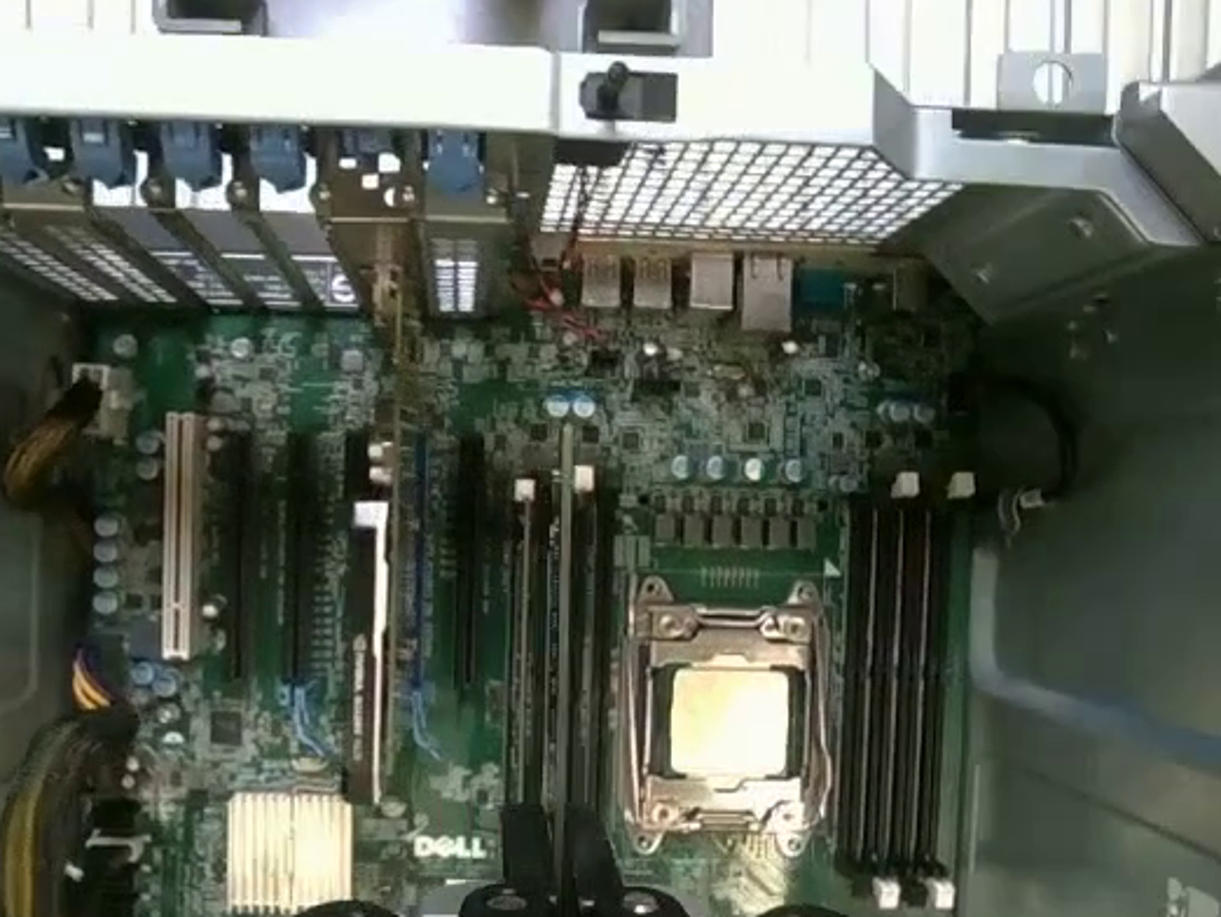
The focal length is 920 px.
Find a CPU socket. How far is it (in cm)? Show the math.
Position in the image: (726, 681)
Endpoints: (724, 828), (728, 606)
Apparent size = √((728 − 724)² + (828 − 606)²) = 222 px
Physical size ≈ 8.2 cm
Depth = focal length × physical size / apparent size = 920 × 8.2 / 222 = 34.0 cm
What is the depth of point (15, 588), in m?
0.291
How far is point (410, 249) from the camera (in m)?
0.248
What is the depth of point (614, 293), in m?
0.318
